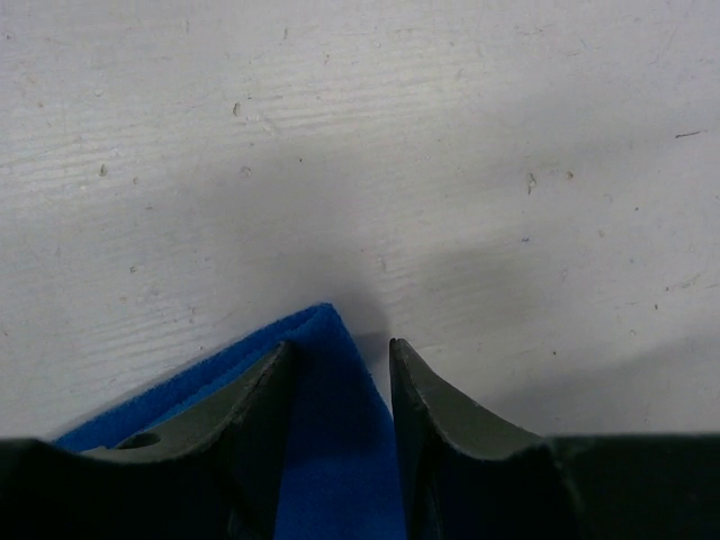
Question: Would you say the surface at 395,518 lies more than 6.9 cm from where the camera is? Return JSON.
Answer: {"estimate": true}

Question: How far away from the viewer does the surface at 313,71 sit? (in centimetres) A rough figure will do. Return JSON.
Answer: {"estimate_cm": 13}

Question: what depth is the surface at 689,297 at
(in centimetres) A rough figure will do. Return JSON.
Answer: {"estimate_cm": 18}

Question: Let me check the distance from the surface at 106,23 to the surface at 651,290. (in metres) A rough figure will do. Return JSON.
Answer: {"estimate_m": 0.21}

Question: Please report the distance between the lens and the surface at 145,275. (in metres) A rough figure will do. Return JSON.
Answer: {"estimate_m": 0.14}

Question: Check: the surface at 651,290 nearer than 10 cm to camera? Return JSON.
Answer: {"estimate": false}

